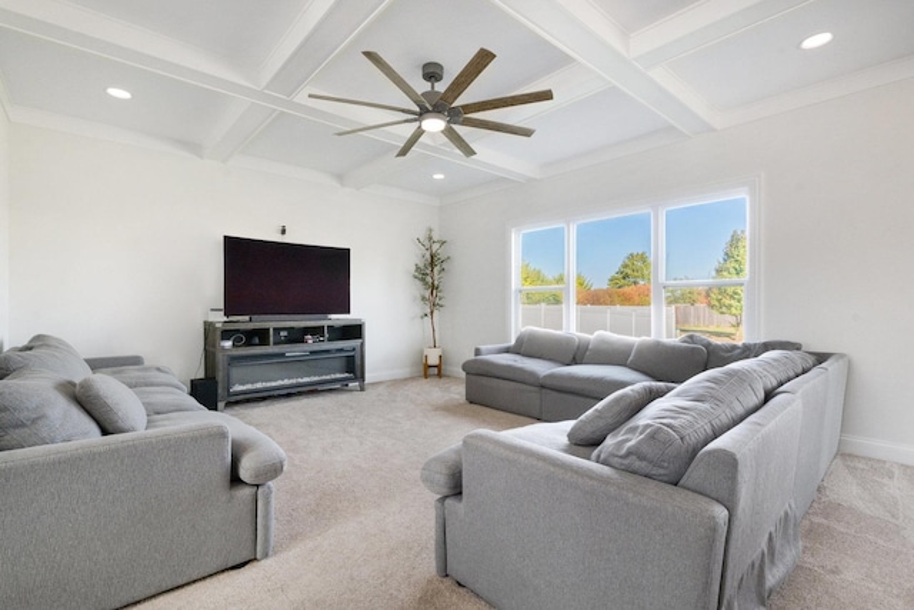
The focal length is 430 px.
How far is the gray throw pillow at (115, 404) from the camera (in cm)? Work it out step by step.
Edge pixels: (87, 376), (135, 432)
Real size ≈ 29.6 cm
Apparent size = √((135 - 87)² + (432 - 376)²) = 74 px
Distance = focal length · real size / apparent size = 430 · 29.6 / 74 = 172.0 cm
